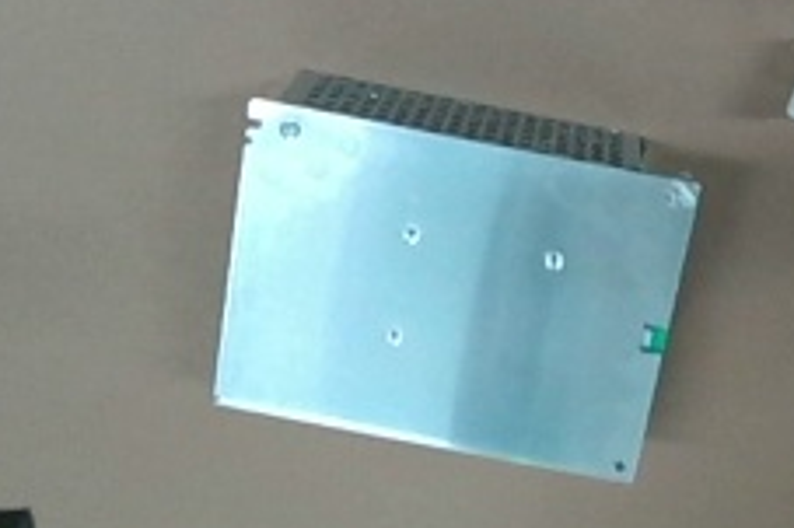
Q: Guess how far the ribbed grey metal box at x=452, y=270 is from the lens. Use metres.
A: About 0.393 m from the camera.
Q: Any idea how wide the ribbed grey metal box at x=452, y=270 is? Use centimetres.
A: That'd be about 12.9 cm.
